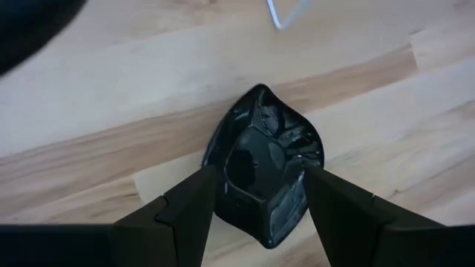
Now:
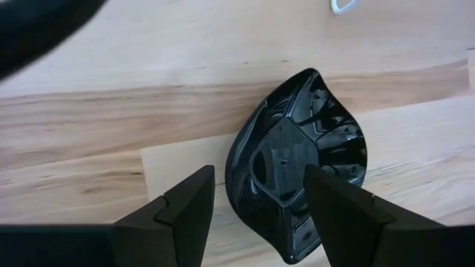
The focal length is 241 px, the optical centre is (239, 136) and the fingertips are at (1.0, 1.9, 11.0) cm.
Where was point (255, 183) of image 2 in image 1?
[231, 185]
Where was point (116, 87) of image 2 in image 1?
[103, 128]
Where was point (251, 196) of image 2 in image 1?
[228, 197]
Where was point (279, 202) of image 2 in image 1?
[256, 198]
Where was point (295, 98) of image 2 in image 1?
[252, 109]
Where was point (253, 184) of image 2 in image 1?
[229, 186]
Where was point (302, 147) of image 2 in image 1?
[268, 148]
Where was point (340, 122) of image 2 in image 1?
[294, 124]
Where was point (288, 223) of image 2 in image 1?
[265, 215]
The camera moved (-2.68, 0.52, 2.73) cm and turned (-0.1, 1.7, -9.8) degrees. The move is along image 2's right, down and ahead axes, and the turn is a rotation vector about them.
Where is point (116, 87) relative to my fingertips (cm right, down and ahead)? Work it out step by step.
In image 1: (103, 128)
Lens distortion: small
With the camera's turn undone = (103, 128) rotated by (0.1, -1.7, 9.8) degrees = (97, 103)
Parallax in x = 97 − 116 = -19 px
Pixels from centre = 97 − 239 = -142 px
Depth = (focal length × move right − pixels from centre × move ahead) ÷ parallax = (241 × (-2.68) − (-142) × 2.73) ÷ (-19) = (-645.88 − (-387.66)) ÷ (-19) = -258.22 ÷ (-19) = 13.6 cm
Right of the camera = (x − centre x) × depth ÷ focal length = (116 − 239) × 13.6 ÷ 241 = -6.9 cm
Down from the camera = (y − centre y) × depth ÷ focal length = (87 − 136) × 13.6 ÷ 241 = -2.8 cm
Offset = (right, down, depth) − fingertips = (-6.9, -2.8, 13.6) − (1.0, 1.9, 11.0) = (-7.9, -4.7, 2.6) cm
Would the fingertips close on that exact spot? no
